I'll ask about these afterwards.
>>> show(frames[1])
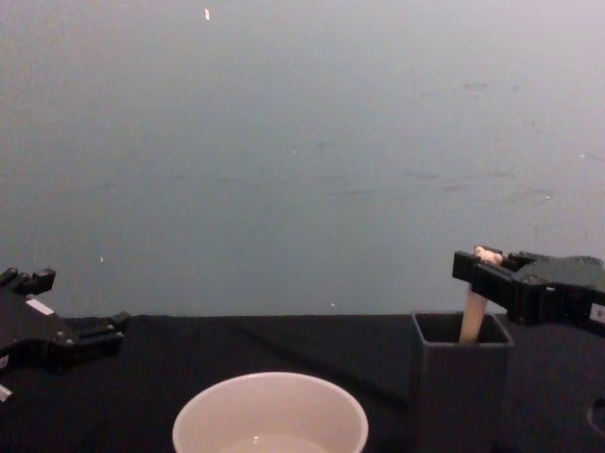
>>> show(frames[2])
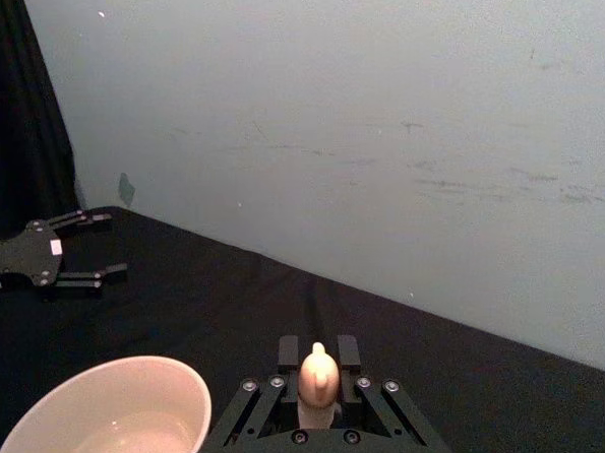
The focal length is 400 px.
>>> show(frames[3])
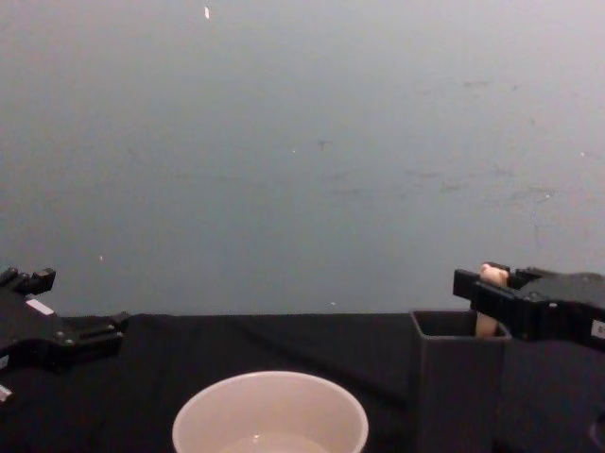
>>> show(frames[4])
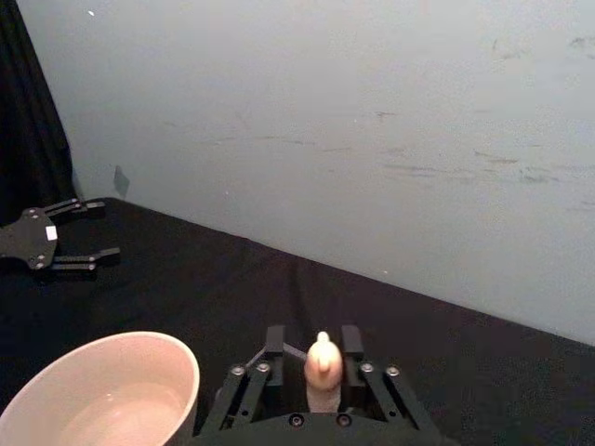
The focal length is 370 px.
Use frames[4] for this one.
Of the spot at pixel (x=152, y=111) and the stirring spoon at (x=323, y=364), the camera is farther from the spot at pixel (x=152, y=111).
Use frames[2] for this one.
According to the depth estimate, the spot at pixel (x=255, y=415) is 0.119m from the camera.
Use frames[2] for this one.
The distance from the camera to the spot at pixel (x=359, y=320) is 0.470m.
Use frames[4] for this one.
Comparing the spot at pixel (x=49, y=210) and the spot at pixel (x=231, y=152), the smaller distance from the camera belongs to the spot at pixel (x=49, y=210).
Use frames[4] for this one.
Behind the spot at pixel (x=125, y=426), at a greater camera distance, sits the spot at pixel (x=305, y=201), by 0.231m.
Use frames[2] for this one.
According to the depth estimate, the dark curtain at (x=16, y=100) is 0.806m from the camera.
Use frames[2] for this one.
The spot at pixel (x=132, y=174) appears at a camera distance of 0.781m.
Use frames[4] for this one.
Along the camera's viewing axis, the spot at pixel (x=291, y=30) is 0.437m out.
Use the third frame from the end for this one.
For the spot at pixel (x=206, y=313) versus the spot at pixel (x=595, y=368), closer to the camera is the spot at pixel (x=595, y=368).
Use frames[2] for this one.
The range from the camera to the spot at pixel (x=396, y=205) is 0.464m.
